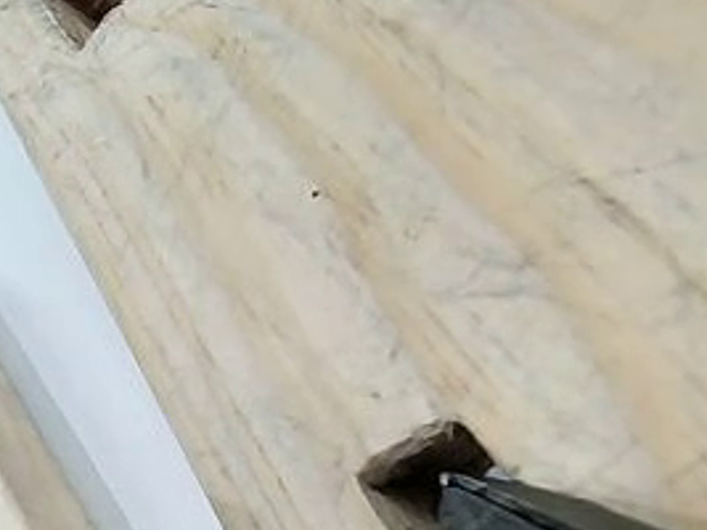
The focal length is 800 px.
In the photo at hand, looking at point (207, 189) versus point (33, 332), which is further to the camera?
point (33, 332)

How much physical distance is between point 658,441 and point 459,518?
2.1 centimetres

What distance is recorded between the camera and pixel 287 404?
10.5 cm

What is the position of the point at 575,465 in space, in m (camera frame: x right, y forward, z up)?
(0.024, 0.091, -0.021)

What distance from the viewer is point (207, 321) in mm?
114

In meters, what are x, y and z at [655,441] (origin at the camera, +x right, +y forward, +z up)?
(0.030, 0.087, -0.018)

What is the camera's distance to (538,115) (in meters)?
0.111

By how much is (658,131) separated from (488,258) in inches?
0.84

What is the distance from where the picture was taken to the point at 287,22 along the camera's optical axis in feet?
0.431

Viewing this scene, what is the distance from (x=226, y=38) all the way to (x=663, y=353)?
0.080 m

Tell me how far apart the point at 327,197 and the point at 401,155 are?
0.034 feet

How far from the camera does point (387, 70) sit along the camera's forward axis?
121mm

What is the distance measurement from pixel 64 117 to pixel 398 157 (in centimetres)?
6.3

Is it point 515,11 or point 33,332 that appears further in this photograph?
point 33,332

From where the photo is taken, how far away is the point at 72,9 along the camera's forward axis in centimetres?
15.8

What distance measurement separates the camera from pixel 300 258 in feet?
0.369

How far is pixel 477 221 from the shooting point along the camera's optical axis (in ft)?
0.351

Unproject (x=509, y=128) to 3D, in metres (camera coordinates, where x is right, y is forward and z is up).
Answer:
(0.018, 0.111, 0.016)

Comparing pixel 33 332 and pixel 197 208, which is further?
pixel 33 332

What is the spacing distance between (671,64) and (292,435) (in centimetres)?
5.9

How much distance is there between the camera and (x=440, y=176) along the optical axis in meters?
0.111
